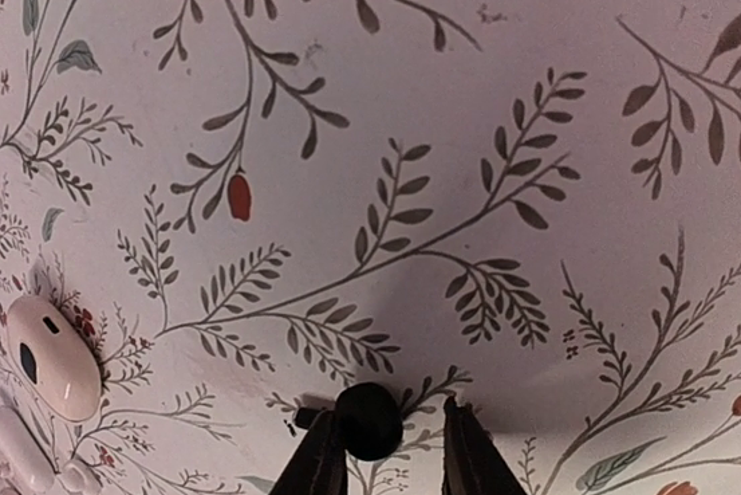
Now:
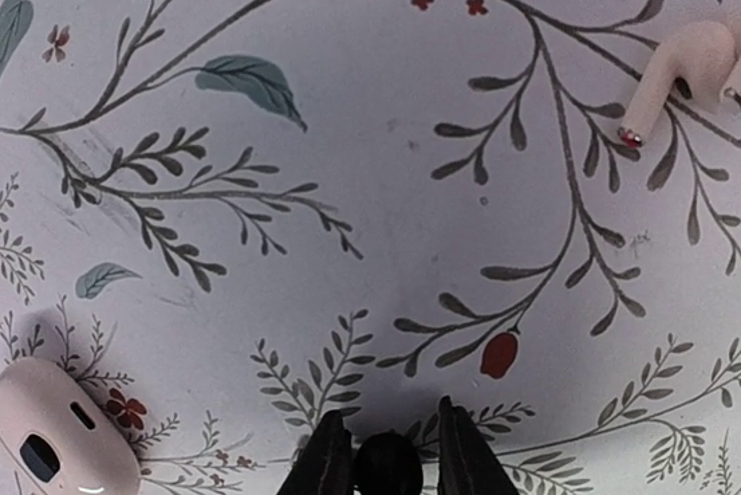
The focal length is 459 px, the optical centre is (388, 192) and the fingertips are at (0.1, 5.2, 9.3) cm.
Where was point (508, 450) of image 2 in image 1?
[288, 298]
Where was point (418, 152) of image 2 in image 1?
[149, 56]
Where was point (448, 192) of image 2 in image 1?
[169, 76]
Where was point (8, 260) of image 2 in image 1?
[14, 235]
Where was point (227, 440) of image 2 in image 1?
[130, 325]
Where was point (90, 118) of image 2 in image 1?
[25, 119]
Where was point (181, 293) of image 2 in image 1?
[80, 212]
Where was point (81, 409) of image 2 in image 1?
[50, 321]
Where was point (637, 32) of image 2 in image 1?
out of view
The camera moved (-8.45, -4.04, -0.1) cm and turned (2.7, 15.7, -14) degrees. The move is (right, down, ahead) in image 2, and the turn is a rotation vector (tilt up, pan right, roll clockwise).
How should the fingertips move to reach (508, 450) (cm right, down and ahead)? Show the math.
In image 1: (288, 298)
Lens distortion: significant, but it mostly cancels in the depth
Corrected for the turn = (288, 298) rotated by (-2.7, -15.7, 14) degrees = (113, 287)
Shift in x = 113 − 508 = -395 px
Pixels from centre = 113 − 388 = -275 px
Depth = (focal length × move right − pixels from centre × move ahead) / shift = (459 × (-8.45) − (-275) × (-0.1)) / (-395) = (-3878.55 − 27.5) / (-395) = -3906.05 / (-395) = 9.9 cm
Right of the camera ≈ 3.0 cm
Down from the camera ≈ 6.4 cm
Offset = (right, down, depth) − fingertips = (3.0, 6.4, 9.9) − (0.1, 5.2, 9.3) = (2.9, 1.2, 0.6) cm
If I closed now, would that point be between the fingertips? maybe
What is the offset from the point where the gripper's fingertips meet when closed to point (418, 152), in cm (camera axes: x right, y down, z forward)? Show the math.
In image 1: (149, 56)
Lens distortion: too large to triangulate
Estimated depth ≈ 8.8 cm
Right of the camera = (x − centre x) × depth / focal length = (418 − 388) × 8.8 / 459 = 0.6 cm
Down from the camera = (y − centre y) × depth / focal length = (152 − 192) × 8.8 / 459 = -0.8 cm
Offset = (right, down, depth) − fingertips = (0.6, -0.8, 8.8) − (0.1, 5.2, 9.3) = (0.5, -6.0, -0.5) cm
If I closed now, would that point be between the fingertips? no
